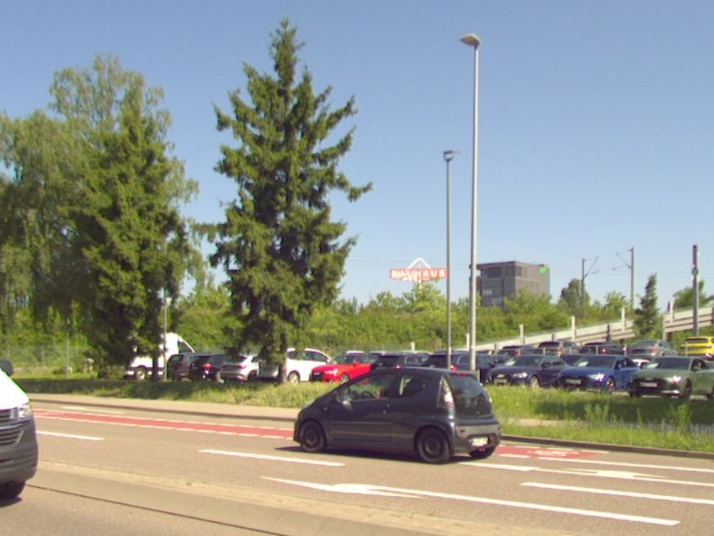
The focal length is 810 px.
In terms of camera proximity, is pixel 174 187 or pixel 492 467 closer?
pixel 492 467

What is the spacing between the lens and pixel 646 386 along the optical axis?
24.8 meters

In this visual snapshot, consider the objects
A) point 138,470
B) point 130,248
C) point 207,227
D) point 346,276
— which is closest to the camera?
point 138,470

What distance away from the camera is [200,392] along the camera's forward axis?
31710 millimetres

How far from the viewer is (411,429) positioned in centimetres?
1195

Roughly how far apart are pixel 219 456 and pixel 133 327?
22.7 m

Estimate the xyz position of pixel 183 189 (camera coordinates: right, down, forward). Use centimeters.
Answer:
(-938, -408, 4448)

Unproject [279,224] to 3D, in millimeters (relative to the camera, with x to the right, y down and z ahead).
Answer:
(-2719, -1458, 28942)

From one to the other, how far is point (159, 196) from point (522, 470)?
27.3 m

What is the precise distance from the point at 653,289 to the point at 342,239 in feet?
103

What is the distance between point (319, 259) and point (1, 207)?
739 inches

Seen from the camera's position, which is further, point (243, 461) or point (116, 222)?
point (116, 222)

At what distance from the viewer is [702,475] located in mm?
11250

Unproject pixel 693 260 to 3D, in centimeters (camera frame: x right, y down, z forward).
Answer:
(2096, -41, 5104)

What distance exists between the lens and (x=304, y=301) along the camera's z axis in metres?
28.8

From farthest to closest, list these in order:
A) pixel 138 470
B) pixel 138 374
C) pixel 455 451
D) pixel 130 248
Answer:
1. pixel 138 374
2. pixel 130 248
3. pixel 455 451
4. pixel 138 470

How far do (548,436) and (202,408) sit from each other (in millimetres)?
19012

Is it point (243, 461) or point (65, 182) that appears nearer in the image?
point (243, 461)

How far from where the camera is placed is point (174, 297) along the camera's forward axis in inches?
1409

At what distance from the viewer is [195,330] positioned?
75209 millimetres

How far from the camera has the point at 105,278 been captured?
3411 cm

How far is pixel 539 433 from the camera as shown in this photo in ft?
38.0

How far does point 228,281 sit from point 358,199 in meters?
5.69
